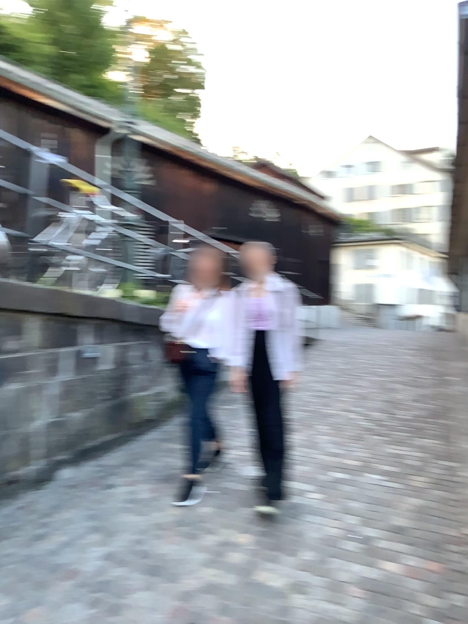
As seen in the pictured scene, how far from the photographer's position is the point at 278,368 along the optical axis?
11.1 ft

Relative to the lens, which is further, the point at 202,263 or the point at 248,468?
the point at 248,468

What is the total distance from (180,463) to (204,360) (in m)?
0.98

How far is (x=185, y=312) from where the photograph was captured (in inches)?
143

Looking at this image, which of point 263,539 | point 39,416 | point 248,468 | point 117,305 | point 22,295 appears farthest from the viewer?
point 117,305

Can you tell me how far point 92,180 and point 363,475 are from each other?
10.5 ft

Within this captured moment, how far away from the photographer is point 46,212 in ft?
12.6

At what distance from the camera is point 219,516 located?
3.15m

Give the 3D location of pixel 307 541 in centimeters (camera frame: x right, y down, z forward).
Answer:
(41, 131, 288)

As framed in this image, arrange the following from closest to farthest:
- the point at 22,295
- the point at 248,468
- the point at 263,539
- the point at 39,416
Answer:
the point at 263,539 → the point at 22,295 → the point at 39,416 → the point at 248,468

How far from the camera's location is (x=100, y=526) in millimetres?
3008

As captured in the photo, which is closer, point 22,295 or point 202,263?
point 22,295

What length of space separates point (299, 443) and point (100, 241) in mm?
2543

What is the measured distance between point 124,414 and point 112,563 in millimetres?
1986

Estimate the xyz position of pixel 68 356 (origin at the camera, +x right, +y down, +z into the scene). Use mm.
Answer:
(-1214, 374, 3818)

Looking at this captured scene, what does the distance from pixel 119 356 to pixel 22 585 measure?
2.21 m

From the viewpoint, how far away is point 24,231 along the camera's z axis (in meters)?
3.61

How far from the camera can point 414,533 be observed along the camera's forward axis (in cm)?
298

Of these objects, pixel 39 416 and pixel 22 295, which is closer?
pixel 22 295

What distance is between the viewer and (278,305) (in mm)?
3436

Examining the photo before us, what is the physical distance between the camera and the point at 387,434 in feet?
15.6

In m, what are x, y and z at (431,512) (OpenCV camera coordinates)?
(1.25, 1.30, 3.27)

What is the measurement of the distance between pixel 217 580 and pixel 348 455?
200 cm
